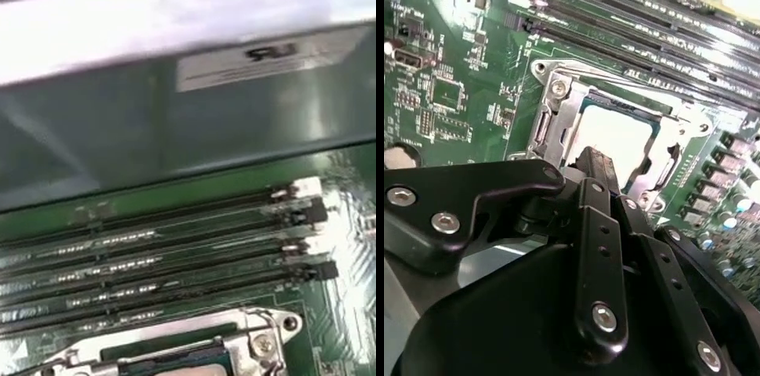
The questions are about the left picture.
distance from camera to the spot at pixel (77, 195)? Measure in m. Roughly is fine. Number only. 0.19
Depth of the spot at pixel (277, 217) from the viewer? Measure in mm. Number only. 186
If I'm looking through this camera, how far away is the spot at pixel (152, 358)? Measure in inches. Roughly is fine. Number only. 7
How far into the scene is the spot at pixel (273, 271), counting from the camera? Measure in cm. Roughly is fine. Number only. 19
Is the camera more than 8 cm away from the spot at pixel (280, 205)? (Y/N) Y
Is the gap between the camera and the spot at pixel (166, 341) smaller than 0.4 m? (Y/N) Y
